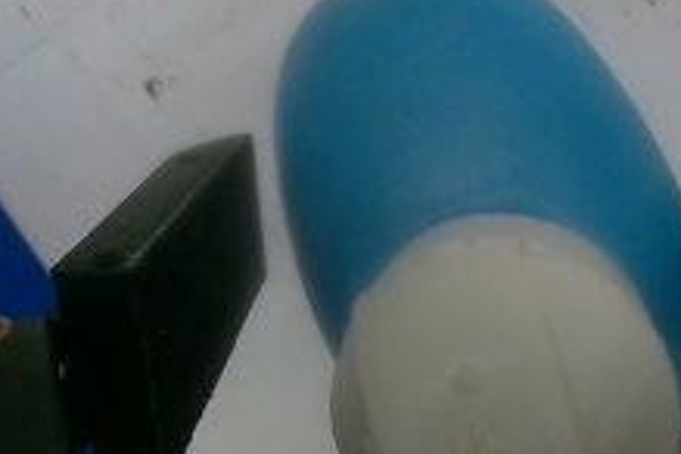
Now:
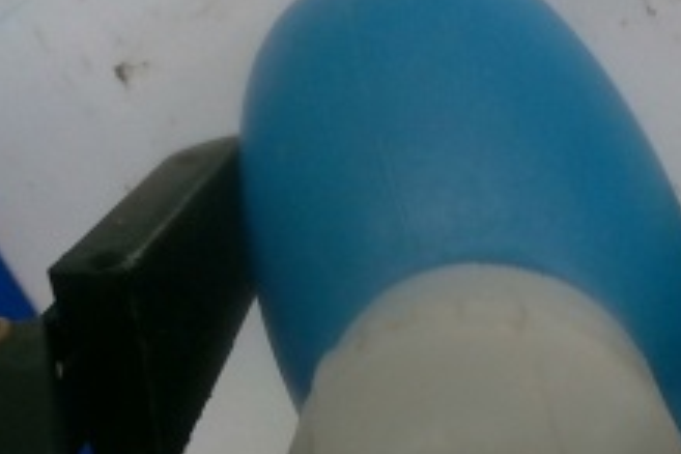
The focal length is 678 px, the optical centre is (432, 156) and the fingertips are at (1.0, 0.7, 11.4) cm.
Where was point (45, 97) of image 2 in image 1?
[80, 116]
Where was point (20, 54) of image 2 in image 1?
[55, 76]
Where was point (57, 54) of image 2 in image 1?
[90, 74]
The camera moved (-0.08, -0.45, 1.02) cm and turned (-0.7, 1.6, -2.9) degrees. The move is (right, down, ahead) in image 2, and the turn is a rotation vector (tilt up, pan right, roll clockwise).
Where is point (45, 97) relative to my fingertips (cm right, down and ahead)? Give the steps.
In image 1: (80, 116)
Lens distortion: small
Without the rotation = (80, 116) rotated by (0.7, -1.6, 2.9) degrees = (58, 88)
Parallax in x = 58 − 45 = 13 px
Pixels from centre = 58 − 432 = -374 px
Depth = (focal length × move right − pixels from centre × move ahead) ÷ parallax = (678 × (-0.08) − (-374) × 1.02) ÷ 13 = (-54.24 − (-381.48)) ÷ 13 = 327.24 ÷ 13 = 25.2 cm
Right of the camera ≈ -14.6 cm
Down from the camera ≈ -2.2 cm
Offset = (right, down, depth) − fingertips = (-14.6, -2.2, 25.2) − (1.0, 0.7, 11.4) = (-15.6, -2.9, 13.8) cm
Would closing now pinch that exact spot? no
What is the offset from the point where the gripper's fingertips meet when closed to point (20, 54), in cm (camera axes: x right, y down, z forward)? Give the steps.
In image 1: (55, 76)
Lens distortion: small
Without the rotation = (55, 76) rotated by (0.7, -1.6, 2.9) degrees = (34, 46)
Parallax in x = 34 − 20 = 14 px
Pixels from centre = 34 − 432 = -398 px
Depth = (focal length × move right − pixels from centre × move ahead) ÷ parallax = (678 × (-0.08) − (-398) × 1.02) ÷ 14 = (-54.24 − (-405.96)) ÷ 14 = 351.72 ÷ 14 = 25.1 cm
Right of the camera = (x − centre x) × depth ÷ focal length = (20 − 432) × 25.1 ÷ 678 = -15.3 cm
Down from the camera = (y − centre y) × depth ÷ focal length = (54 − 156) × 25.1 ÷ 678 = -3.8 cm
Offset = (right, down, depth) − fingertips = (-15.3, -3.8, 25.1) − (1.0, 0.7, 11.4) = (-16.3, -4.5, 13.7) cm
Would closing now pinch that exact spot? no
